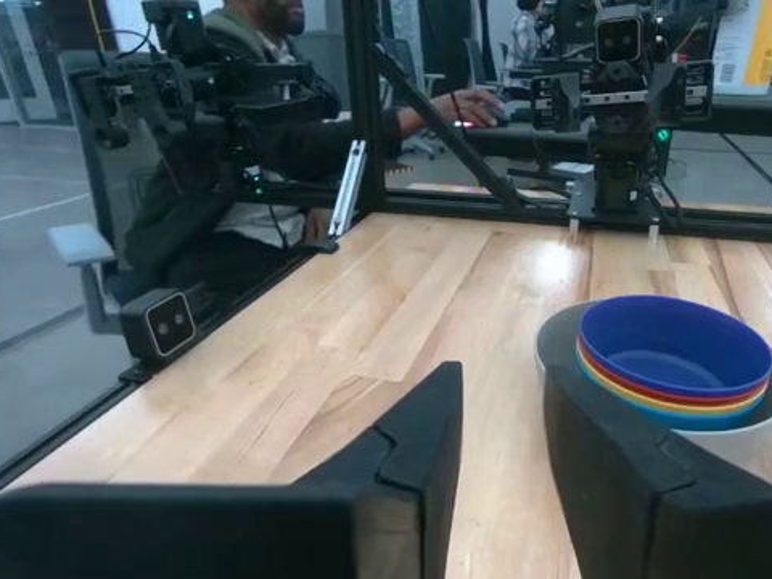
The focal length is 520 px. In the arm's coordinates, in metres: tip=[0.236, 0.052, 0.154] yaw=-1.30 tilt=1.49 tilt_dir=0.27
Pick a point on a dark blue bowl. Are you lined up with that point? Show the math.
Dark blue bowl: pixel (677, 346)
Going straight down, the gripper lands: below the image
Offset right in the image ≈ 0.146 m
Offset up in the image ≈ 0.238 m
Image right, in the arm's axes = (cos(yaw), sin(yaw)) = (cos(-1.30), sin(-1.30)) = (0.267, -0.964)
Image up, in the arm's axes = (-sin(yaw), cos(yaw)) = (0.964, 0.267)
Move = offset right × image right + offset up × image up = 0.146 × (0.267, -0.964) + 0.238 × (0.964, 0.267) = (0.268, -0.077) m
Target = tip + move = (0.236, 0.052) + (0.268, -0.077) = (0.504, -0.025) m
Length of the move = √(0.268² + (-0.077)²) = 0.279 m
Lined up (within 0.02 m)? 0.279 ≥ 0.02, so no
